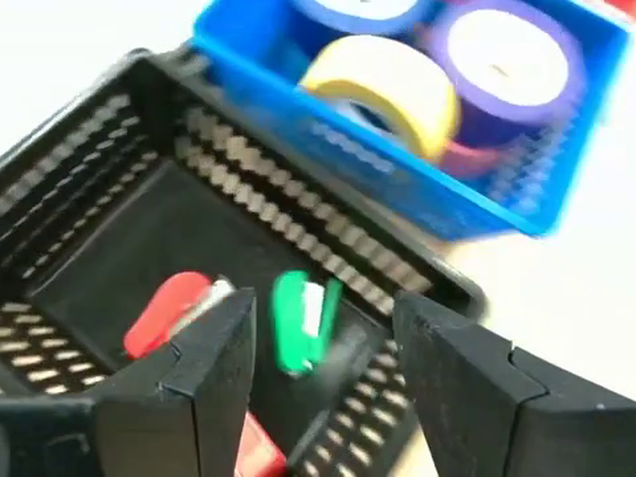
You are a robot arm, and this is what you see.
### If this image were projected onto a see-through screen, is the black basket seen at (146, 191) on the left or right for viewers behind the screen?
Right

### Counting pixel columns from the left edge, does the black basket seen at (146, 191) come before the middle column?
Yes

